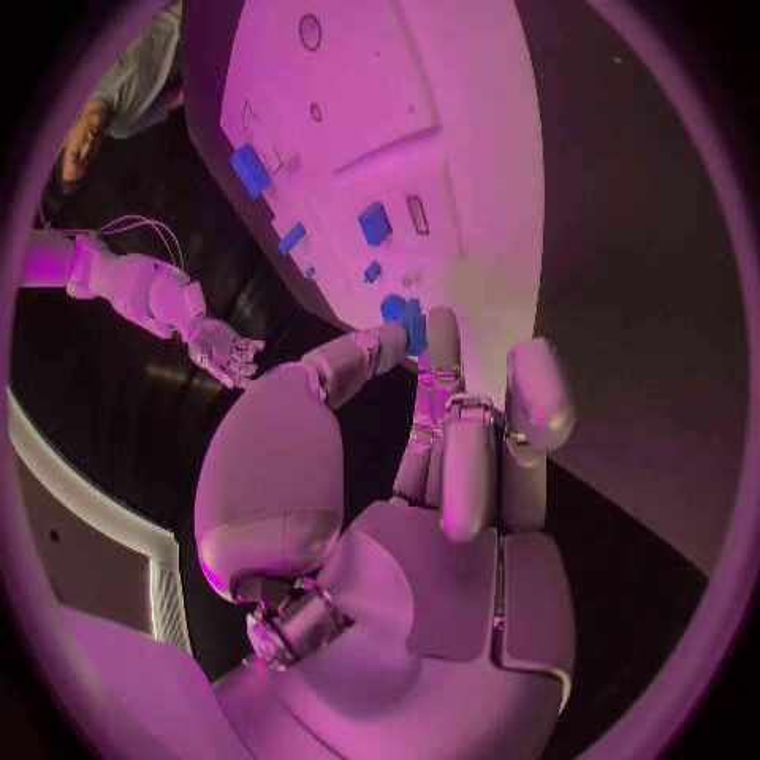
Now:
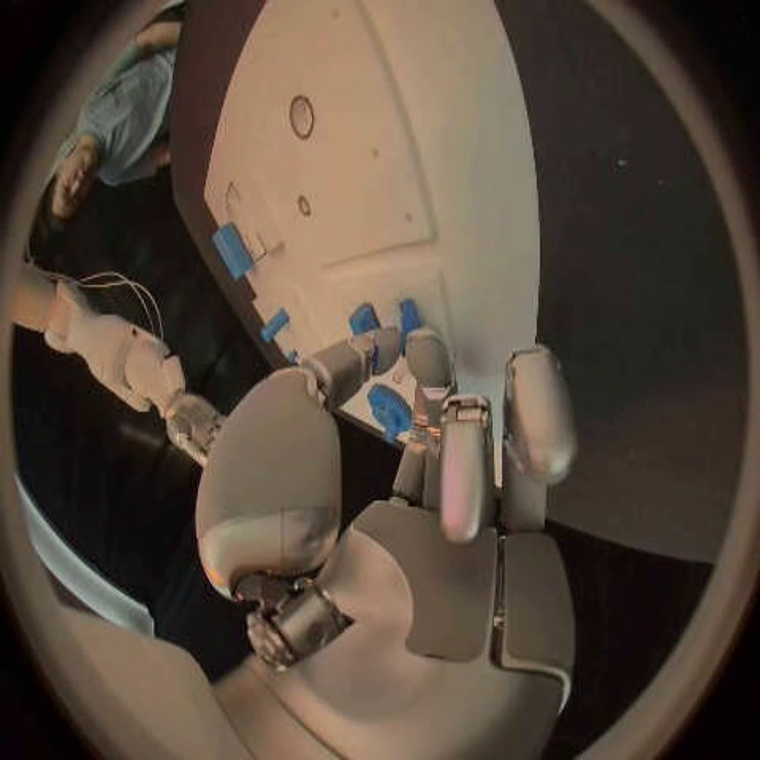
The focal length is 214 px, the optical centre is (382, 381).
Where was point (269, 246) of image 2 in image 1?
[285, 158]
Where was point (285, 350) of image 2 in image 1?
[301, 266]
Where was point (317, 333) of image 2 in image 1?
[332, 242]
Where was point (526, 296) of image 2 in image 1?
[530, 188]
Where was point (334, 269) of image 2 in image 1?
[346, 172]
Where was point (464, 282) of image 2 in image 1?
[468, 173]
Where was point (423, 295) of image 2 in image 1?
[430, 189]
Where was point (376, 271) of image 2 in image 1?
[383, 168]
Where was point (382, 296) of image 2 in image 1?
[390, 193]
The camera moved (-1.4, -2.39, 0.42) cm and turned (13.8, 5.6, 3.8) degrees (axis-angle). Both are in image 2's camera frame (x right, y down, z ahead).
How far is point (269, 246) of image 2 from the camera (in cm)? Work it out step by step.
Same point in image 1: (285, 158)
Lens distortion: too large to triangulate
Estimated depth ~ 17.1 cm
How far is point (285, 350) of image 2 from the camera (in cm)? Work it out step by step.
Same point in image 1: (301, 266)
Lens distortion: too large to triangulate
Estimated depth ~ 34.0 cm
